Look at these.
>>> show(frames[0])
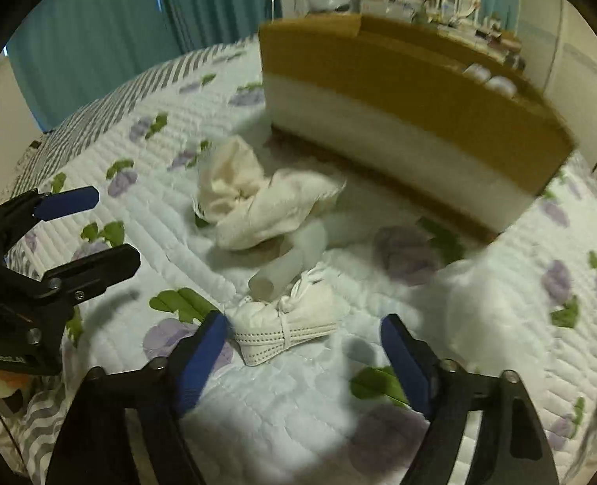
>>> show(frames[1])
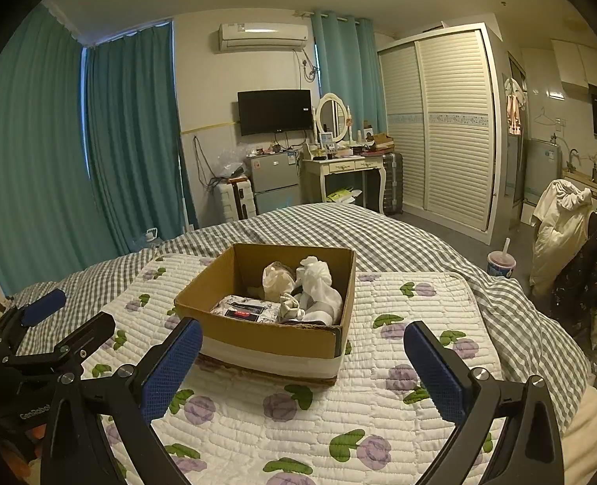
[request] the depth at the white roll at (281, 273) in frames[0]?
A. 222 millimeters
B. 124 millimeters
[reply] B
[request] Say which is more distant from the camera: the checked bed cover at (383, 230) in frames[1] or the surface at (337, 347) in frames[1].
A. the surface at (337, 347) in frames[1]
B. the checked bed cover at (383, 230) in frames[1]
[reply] B
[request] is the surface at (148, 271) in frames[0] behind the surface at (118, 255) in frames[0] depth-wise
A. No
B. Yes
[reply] B
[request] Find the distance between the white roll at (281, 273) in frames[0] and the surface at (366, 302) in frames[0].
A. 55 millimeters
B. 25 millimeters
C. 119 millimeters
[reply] A
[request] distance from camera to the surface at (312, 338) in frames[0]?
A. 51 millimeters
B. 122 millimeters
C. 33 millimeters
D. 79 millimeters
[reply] B
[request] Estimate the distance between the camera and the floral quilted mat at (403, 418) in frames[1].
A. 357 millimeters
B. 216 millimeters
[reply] B
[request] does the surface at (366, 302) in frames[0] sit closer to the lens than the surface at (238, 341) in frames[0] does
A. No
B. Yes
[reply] A
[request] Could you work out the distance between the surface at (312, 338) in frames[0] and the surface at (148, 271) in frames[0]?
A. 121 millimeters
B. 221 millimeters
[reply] A
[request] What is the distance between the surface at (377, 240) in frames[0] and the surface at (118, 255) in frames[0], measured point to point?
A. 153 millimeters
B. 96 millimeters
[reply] A
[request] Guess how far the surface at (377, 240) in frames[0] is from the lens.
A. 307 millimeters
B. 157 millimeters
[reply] B
